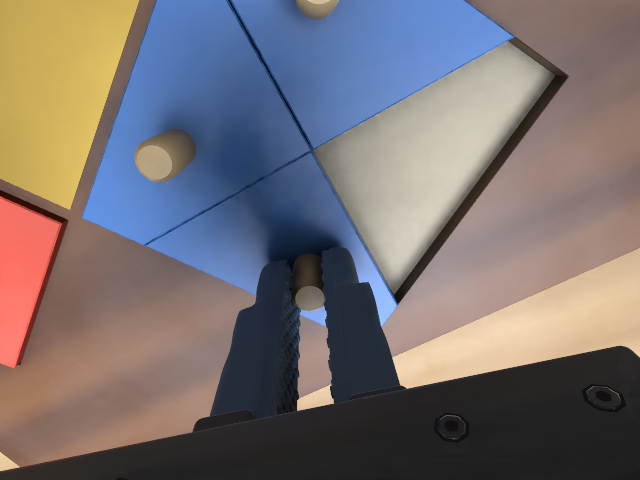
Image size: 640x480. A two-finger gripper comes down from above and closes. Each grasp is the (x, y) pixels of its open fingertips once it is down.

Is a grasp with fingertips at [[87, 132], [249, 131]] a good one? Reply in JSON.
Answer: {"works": true}

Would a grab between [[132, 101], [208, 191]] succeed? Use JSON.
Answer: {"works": true}

